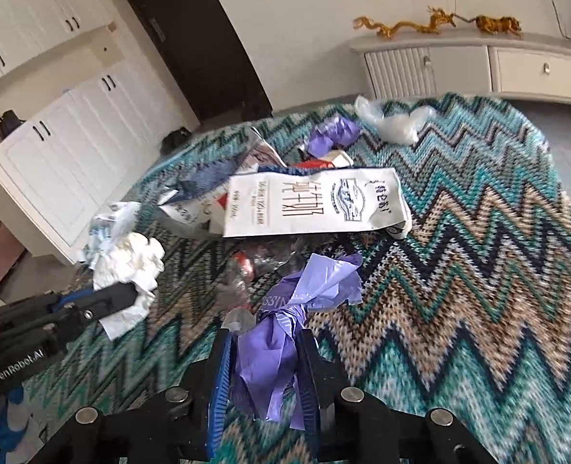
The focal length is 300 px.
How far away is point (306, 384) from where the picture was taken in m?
0.09

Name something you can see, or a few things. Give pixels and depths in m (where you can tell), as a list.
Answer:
- crumpled purple plastic bag (326, 282): 0.132 m
- flattened white carton (316, 207): 0.205 m
- clear bag (393, 123)

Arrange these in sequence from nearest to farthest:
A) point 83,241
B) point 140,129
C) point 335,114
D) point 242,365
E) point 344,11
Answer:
point 242,365, point 335,114, point 344,11, point 83,241, point 140,129

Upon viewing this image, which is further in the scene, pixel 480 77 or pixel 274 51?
pixel 274 51

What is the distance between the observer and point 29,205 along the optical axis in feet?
4.21

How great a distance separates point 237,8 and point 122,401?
1.77 meters

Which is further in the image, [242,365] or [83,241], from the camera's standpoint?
[83,241]

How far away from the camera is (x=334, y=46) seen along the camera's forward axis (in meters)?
1.32

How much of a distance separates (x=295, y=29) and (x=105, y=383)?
1.66 metres

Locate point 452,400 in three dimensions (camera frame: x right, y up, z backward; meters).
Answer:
(0.089, -0.084, -0.119)

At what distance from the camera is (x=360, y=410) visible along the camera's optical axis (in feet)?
0.23

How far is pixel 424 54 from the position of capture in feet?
3.35

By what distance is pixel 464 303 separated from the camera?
0.512 ft

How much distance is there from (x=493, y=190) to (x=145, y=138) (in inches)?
98.79

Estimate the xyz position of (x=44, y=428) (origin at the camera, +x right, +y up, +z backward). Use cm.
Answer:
(-25.1, -19.9, -18.1)

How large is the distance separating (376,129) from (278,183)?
0.17 metres

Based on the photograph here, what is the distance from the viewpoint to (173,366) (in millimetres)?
198

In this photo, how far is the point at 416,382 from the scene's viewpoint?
13.5 centimetres
